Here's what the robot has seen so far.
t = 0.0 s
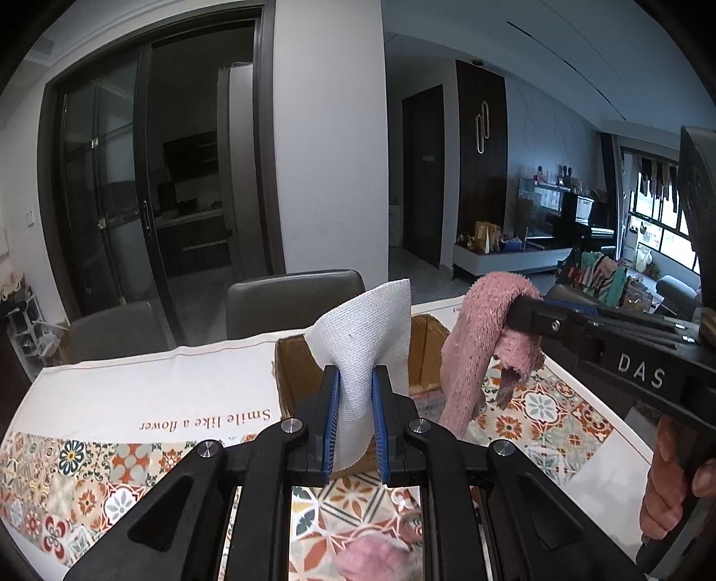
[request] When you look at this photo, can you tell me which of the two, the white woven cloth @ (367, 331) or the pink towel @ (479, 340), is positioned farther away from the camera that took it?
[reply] the pink towel
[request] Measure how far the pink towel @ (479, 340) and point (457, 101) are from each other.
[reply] 279.8 centimeters
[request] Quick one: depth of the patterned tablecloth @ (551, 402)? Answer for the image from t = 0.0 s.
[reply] 39.7 centimeters
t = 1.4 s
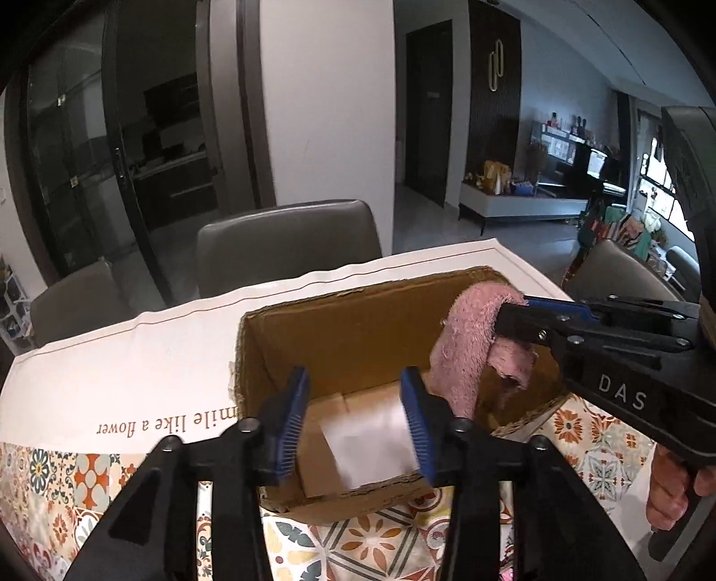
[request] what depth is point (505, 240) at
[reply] 215.6 centimeters
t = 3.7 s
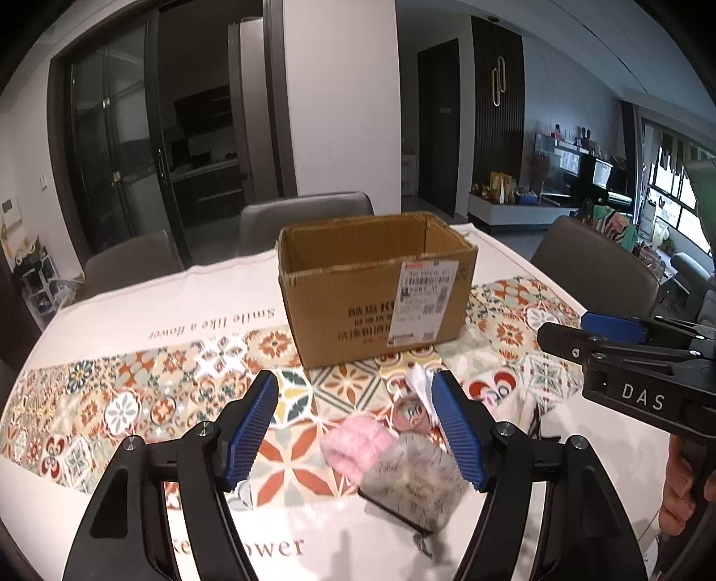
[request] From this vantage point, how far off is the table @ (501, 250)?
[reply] 63.1 centimeters
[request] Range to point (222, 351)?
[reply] 39.9 centimeters
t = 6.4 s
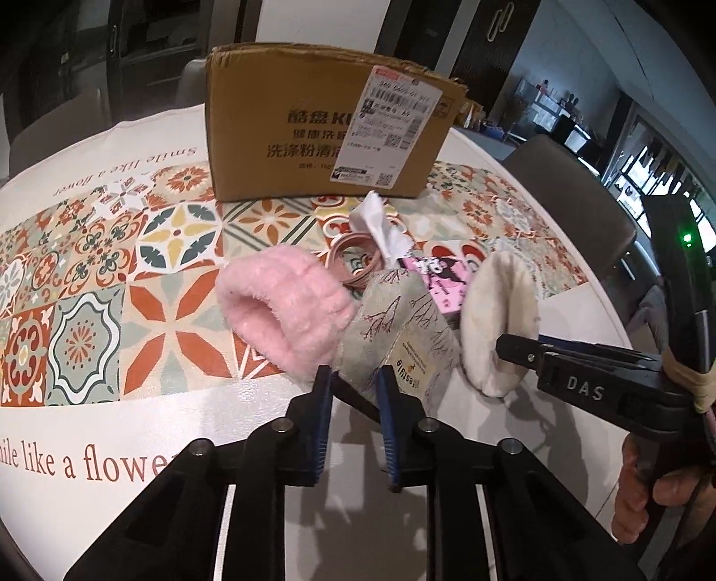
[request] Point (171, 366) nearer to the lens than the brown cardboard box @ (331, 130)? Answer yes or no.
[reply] yes
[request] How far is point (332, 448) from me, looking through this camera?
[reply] 14.9 centimeters
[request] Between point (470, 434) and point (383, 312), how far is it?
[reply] 12.0 centimeters
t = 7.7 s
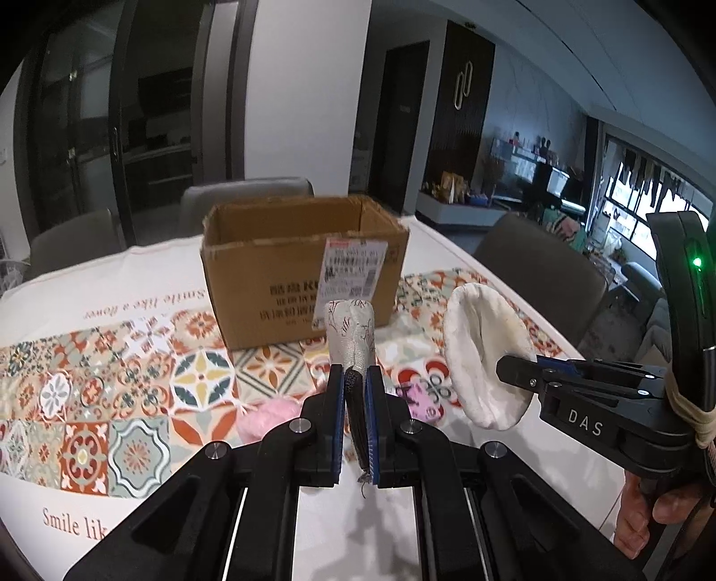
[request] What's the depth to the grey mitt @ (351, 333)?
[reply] 13.0 centimeters
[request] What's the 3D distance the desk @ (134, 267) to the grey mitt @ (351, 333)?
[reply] 59.4 centimeters
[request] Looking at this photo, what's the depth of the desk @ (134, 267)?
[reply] 45.9 centimeters
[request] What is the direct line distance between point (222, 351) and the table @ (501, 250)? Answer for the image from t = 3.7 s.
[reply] 67.1 centimeters
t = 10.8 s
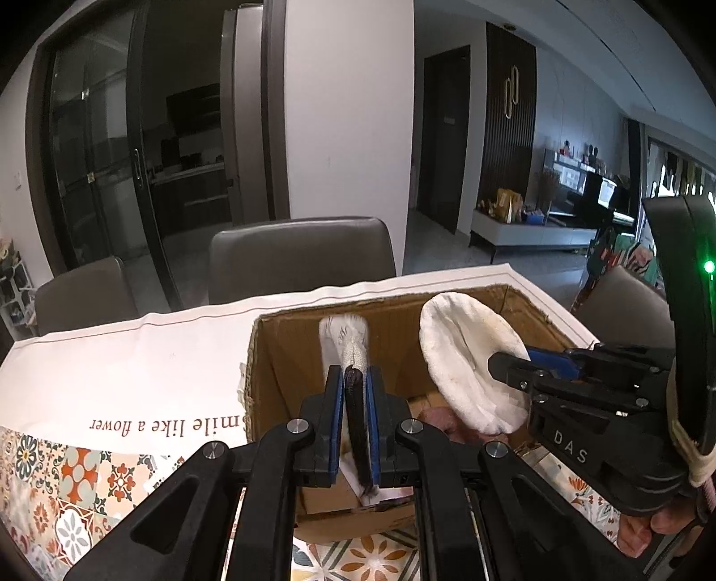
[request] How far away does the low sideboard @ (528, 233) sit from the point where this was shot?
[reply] 208.4 centimeters
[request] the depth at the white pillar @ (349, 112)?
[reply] 98.9 centimeters
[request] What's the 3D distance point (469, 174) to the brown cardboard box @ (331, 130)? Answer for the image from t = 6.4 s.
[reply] 31.6 centimeters
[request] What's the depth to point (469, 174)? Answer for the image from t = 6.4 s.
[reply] 41.7 centimeters
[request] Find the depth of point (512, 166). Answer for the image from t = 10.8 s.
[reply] 208.9 centimeters
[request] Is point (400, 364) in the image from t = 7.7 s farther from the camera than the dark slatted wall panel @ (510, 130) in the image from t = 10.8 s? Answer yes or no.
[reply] no
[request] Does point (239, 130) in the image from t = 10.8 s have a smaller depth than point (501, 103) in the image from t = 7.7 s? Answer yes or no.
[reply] yes
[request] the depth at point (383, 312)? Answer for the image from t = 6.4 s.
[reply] 13.2 centimeters
